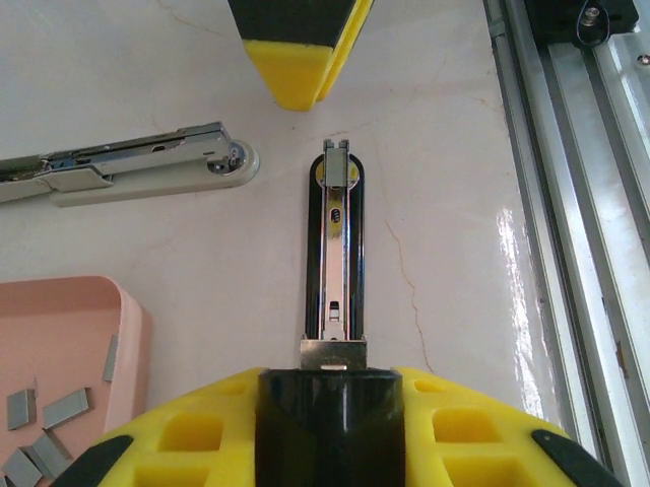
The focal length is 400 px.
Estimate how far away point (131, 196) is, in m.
0.283
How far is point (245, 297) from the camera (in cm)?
24.5
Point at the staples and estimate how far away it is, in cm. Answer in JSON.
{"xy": [66, 407], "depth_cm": 22.3}
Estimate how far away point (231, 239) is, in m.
0.263
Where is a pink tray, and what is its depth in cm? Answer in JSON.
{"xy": [71, 315], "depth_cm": 25.1}
